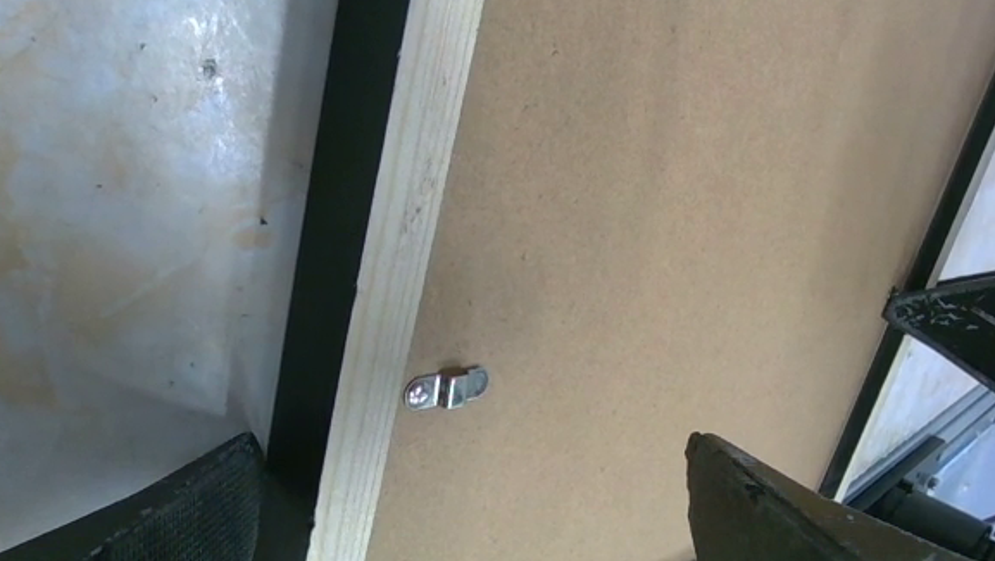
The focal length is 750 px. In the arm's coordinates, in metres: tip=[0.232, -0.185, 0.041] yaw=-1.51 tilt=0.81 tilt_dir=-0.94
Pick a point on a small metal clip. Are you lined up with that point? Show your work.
Small metal clip: at (442, 390)
Where the gripper would land, going straight down: (412, 415)
Error right in the image ~ 0.008 m
Error up in the image ~ 0.004 m
Image right, in the arm's axes = (cos(yaw), sin(yaw)) = (cos(-1.51), sin(-1.51)) = (0.061, -0.998)
Image up, in the arm's axes = (-sin(yaw), cos(yaw)) = (0.998, 0.061)
Move = error right * image right + error up * image up = 0.008 * (0.061, -0.998) + 0.004 * (0.998, 0.061) = (0.004, -0.008) m
New position = tip + move = (0.232, -0.185) + (0.004, -0.008) = (0.236, -0.193) m
Length of the move = sqrt(0.004**2 + (-0.008)**2) = 0.009 m
Lined up (within 0.02 m)? 0.009 < 0.02, so yes
